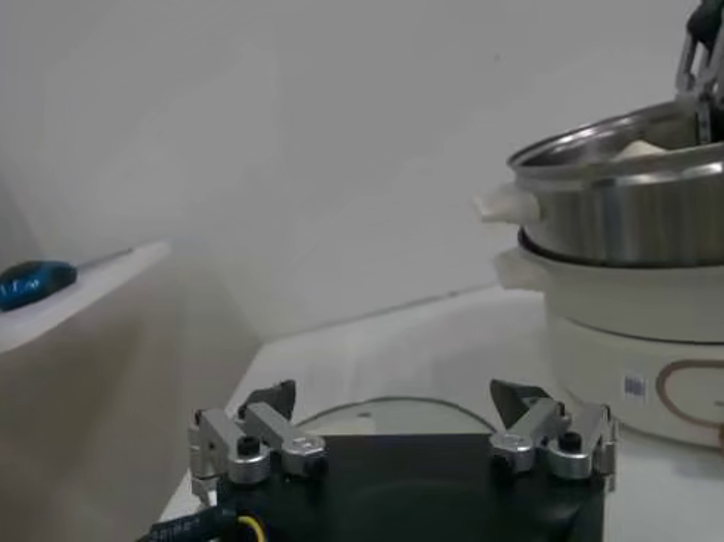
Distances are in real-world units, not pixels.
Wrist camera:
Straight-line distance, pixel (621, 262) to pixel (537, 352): 230 mm.
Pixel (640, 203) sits 303 mm from the camera.
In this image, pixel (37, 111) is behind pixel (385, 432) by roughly 259 mm.
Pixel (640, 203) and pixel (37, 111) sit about 814 mm from each other.
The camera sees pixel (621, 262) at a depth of 327 mm.
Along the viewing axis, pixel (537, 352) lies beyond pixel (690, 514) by 234 mm.
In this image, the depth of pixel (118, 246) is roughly 782 mm.
